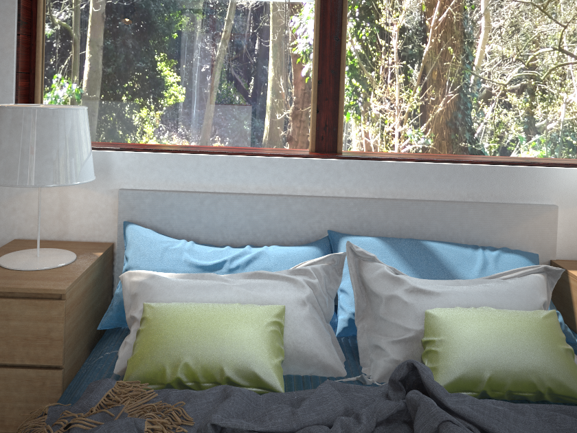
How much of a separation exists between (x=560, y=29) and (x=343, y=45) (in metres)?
0.98

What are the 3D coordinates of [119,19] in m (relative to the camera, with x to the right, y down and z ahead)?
(-0.76, -0.88, 2.57)

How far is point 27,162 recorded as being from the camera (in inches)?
81.1

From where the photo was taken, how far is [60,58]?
2.60m

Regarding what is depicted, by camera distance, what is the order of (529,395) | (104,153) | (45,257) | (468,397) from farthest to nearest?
1. (104,153)
2. (45,257)
3. (529,395)
4. (468,397)

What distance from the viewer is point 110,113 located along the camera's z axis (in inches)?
105

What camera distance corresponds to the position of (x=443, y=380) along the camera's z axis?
1.88 meters

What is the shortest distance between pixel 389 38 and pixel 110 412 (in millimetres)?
1866

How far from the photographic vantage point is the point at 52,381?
2077 millimetres

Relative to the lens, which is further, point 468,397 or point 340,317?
point 340,317

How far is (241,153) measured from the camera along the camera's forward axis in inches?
102

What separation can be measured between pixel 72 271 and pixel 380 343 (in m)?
1.11

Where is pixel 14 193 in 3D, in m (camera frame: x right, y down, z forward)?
(-1.19, -0.10, 2.58)

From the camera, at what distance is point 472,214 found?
2616mm

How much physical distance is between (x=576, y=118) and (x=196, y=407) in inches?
83.0

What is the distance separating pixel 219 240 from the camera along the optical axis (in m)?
2.61

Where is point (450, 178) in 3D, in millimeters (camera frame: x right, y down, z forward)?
(696, -167, 2621)

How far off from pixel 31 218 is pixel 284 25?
1396 mm

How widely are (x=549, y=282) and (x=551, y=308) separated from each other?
4.2 inches

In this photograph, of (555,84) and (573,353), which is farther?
(555,84)

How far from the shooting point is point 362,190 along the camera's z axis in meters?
2.62

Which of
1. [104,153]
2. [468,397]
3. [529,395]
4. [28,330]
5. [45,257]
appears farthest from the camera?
[104,153]

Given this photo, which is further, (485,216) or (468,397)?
(485,216)
